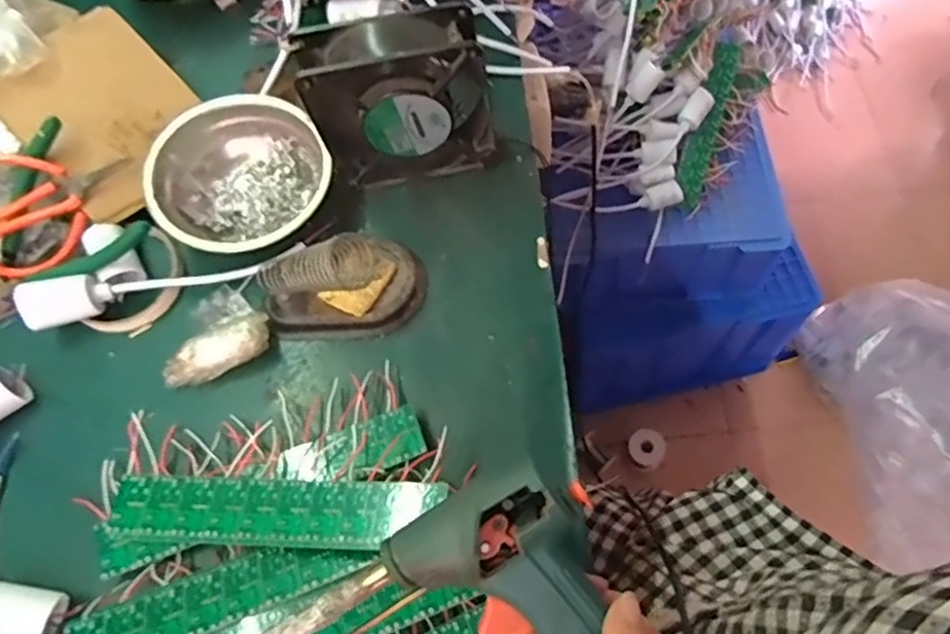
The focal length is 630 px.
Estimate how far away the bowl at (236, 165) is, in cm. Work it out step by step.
Endpoints: (142, 174), (332, 174)
Physical size ~ 14.2 cm
Size in the image = 332 - 142 = 190 px
Depth = focal length * physical size / size in the image = 630 * 14.2 / 190 = 47.1 cm
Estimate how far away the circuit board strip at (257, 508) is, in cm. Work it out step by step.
Endpoints: (113, 497), (435, 506)
Physical size ~ 19.0 cm
Size in the image = sqrt((435 - 113)**2 + (506 - 497)**2) = 322 px
Depth = focal length * physical size / size in the image = 630 * 19.0 / 322 = 37.2 cm
